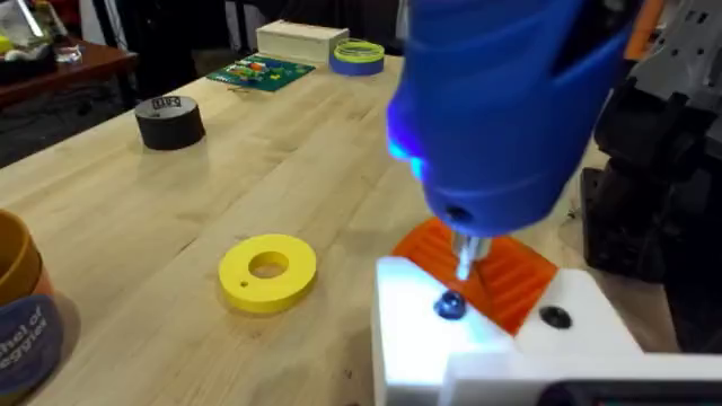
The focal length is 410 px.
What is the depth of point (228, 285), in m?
0.362
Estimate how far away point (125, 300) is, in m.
0.366
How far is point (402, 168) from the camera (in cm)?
56.2
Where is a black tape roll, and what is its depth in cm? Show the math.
Pixel: (170, 121)
Edges: (140, 129), (199, 115)
Size in the image = √((199 - 140)² + (129 - 115)²) = 61 px
Actual size ≈ 8.2 cm
Distance = focal length · actual size / size in the image = 410 · 8.2 / 61 = 55.1 cm
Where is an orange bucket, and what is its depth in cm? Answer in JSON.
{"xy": [17, 310], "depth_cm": 26.1}
